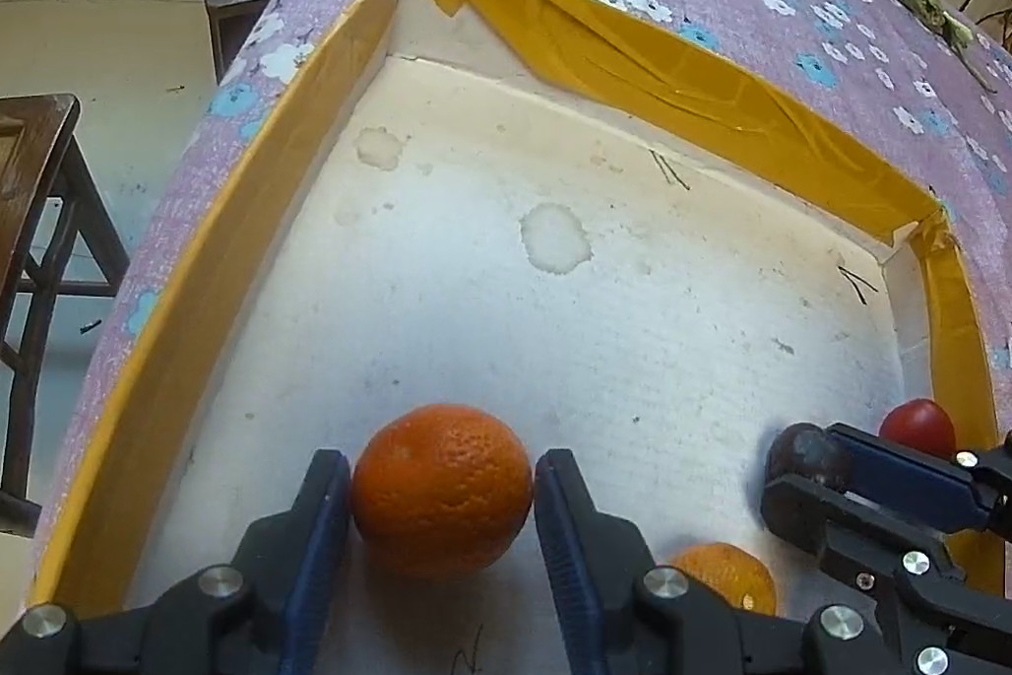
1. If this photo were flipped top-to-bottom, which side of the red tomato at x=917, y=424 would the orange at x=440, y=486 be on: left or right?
left
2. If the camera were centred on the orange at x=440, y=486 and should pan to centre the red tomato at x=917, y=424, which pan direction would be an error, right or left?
left
